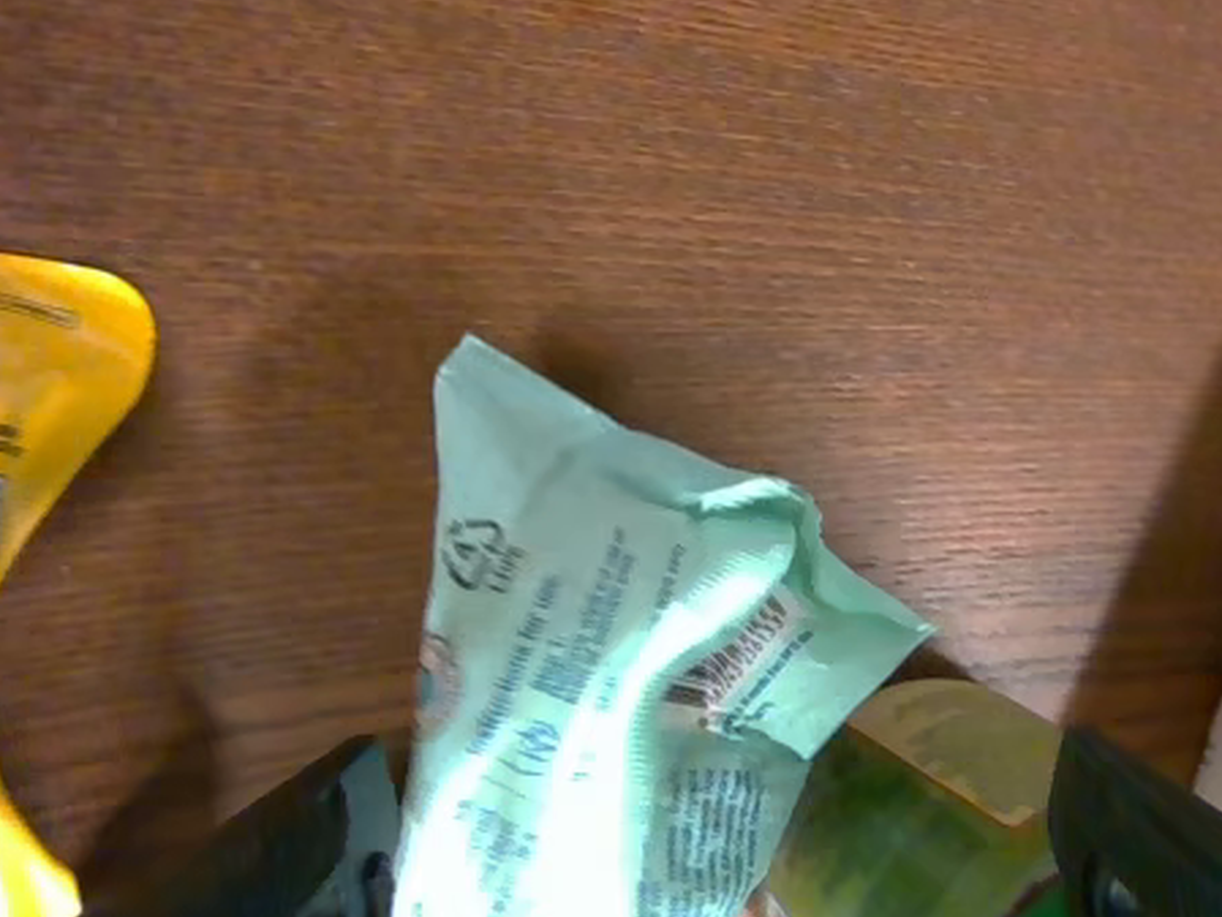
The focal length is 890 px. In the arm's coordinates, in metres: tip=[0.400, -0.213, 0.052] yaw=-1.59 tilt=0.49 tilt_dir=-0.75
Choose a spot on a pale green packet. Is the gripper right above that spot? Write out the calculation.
Pale green packet: at (662, 643)
Going straight down, the gripper lands at: (662, 705)
Offset right in the picture: about -0.001 m
Offset up in the picture: about 0.009 m
Picture right, in the arm's axes = (cos(yaw), sin(yaw)) = (cos(-1.59), sin(-1.59)) = (-0.019, -1.000)
Picture up, in the arm's axes = (-sin(yaw), cos(yaw)) = (1.000, -0.019)
Move = offset right * picture right + offset up * picture up = -0.001 * (-0.019, -1.000) + 0.009 * (1.000, -0.019) = (0.009, 0.001) m
Target = tip + move = (0.400, -0.213) + (0.009, 0.001) = (0.409, -0.212) m
Length of the move = sqrt(0.009^2 + 0.001^2) = 0.009 m
Lined up (within 0.02 m)? 0.009 < 0.02, so yes
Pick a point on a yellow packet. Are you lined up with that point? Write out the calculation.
Yellow packet: at (4, 341)
Going straight down, the gripper lands at: (662, 705)
Offset right in the picture: about -0.081 m
Offset up in the picture: about 0.046 m
Picture right, in the arm's axes = (cos(yaw), sin(yaw)) = (cos(-1.59), sin(-1.59)) = (-0.019, -1.000)
Picture up, in the arm's axes = (-sin(yaw), cos(yaw)) = (1.000, -0.019)
Move = offset right * picture right + offset up * picture up = -0.081 * (-0.019, -1.000) + 0.046 * (1.000, -0.019) = (0.048, 0.080) m
Target = tip + move = (0.400, -0.213) + (0.048, 0.080) = (0.448, -0.133) m
Length of the move = sqrt(0.048^2 + 0.080^2) = 0.093 m
Lined up (within 0.02 m)? 0.093 >= 0.02, so no
